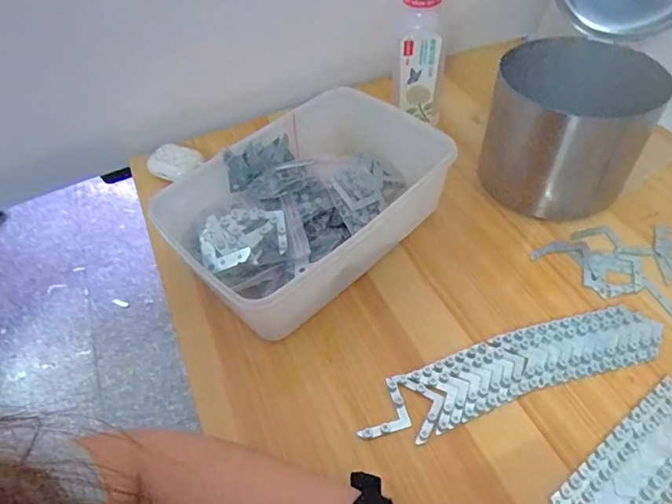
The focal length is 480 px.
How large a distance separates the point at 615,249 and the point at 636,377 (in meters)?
0.135

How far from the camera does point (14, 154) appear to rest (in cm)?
57.7

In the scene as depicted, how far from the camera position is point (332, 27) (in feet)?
1.827

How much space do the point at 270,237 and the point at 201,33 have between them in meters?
0.188

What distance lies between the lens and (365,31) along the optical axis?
60.3 cm

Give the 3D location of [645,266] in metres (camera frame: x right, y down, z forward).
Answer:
(0.290, 0.014, 0.448)

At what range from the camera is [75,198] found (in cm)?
168.9

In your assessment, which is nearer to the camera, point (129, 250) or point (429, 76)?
point (429, 76)

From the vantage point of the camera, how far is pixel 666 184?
513 mm

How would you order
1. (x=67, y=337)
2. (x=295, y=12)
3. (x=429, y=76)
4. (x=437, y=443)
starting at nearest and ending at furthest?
(x=437, y=443) → (x=295, y=12) → (x=429, y=76) → (x=67, y=337)

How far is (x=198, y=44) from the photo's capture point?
441 millimetres

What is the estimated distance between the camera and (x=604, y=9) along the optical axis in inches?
19.52

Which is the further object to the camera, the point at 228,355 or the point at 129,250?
the point at 129,250

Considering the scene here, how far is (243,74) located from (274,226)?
0.713ft

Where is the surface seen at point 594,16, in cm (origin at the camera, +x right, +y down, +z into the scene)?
(27.2, -24.8, 50.3)

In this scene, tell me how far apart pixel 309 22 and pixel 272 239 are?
0.829 ft

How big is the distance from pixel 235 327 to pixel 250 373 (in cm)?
4.7

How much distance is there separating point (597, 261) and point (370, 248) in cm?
21.8

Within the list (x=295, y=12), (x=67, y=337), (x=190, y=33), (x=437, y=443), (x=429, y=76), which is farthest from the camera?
(x=67, y=337)

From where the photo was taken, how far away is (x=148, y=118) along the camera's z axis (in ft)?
1.823

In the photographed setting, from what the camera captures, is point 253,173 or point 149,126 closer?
point 253,173

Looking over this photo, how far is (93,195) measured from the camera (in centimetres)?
170.3

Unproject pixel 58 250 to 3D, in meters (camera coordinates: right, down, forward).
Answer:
(-0.907, -0.006, 1.563)
